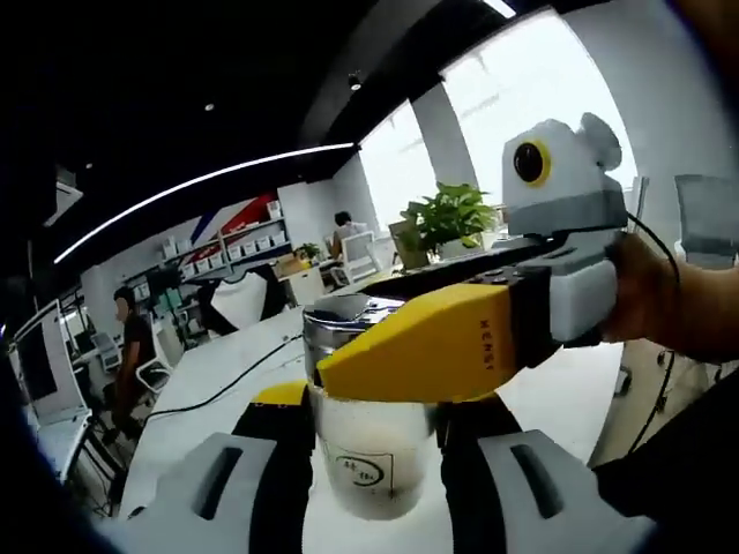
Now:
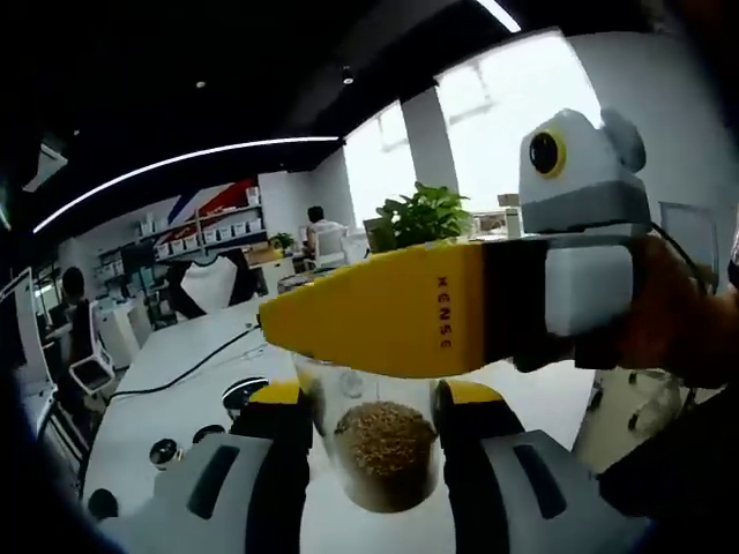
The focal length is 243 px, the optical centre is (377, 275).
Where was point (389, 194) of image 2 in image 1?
[411, 196]
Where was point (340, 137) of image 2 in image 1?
[354, 143]
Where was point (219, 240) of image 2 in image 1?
[244, 256]
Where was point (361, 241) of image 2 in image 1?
[388, 244]
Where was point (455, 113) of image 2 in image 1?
[465, 107]
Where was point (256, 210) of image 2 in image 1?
[279, 223]
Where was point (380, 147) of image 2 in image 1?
[396, 148]
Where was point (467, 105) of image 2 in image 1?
[475, 98]
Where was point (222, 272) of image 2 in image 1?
[252, 288]
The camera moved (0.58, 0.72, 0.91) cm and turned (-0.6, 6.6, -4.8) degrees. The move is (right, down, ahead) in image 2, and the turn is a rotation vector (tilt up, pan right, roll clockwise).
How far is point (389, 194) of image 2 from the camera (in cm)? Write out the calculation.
In image 1: (411, 196)
Lens distortion: small
Corrected for the turn = (411, 196) rotated by (0.6, -6.6, 4.8) degrees = (389, 196)
Disparity in y = 196 - 194 = 2 px, too small to triangulate
Depth by eye: about 356.7 cm
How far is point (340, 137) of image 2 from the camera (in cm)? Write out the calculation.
In image 1: (354, 143)
Lens distortion: too large to triangulate
Depth by eye: about 391.7 cm
